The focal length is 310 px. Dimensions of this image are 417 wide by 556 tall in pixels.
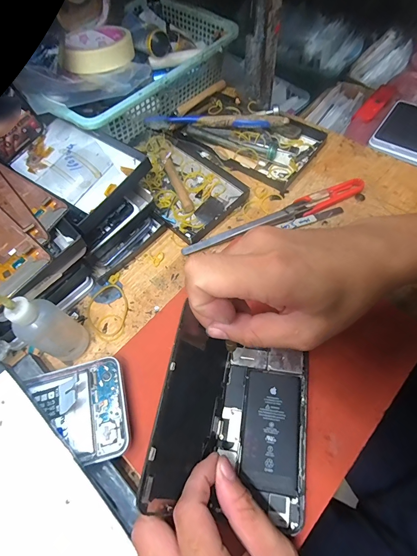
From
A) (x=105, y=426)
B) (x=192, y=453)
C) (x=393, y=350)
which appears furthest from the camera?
(x=393, y=350)

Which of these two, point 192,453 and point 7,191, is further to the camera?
point 7,191

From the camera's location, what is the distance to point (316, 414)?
0.257m

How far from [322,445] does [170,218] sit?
0.267m

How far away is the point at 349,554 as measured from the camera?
29.3 centimetres

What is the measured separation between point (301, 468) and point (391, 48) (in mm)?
776

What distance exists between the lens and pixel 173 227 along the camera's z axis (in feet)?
1.173

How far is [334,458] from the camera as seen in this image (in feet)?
0.791

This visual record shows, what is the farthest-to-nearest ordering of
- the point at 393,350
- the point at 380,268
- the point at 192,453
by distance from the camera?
the point at 393,350 > the point at 192,453 > the point at 380,268

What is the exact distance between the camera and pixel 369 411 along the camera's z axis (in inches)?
10.02

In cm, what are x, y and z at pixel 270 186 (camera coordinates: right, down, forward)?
(7.5, -11.1, 38.2)

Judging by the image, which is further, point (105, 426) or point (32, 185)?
point (32, 185)

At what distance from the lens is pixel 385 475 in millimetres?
398

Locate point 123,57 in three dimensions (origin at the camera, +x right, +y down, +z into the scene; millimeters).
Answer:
(-106, -273, 390)

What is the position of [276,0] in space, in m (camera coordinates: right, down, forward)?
(0.072, -0.294, 0.333)

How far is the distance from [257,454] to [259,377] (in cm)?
5.8

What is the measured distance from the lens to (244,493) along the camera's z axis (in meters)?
0.208

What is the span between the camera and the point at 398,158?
40.7cm

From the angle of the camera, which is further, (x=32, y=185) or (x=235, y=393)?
(x=32, y=185)

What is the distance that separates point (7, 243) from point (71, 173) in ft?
0.386

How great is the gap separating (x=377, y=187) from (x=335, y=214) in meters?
0.066

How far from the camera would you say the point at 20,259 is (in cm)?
26.5

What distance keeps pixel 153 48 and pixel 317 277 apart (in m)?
0.382
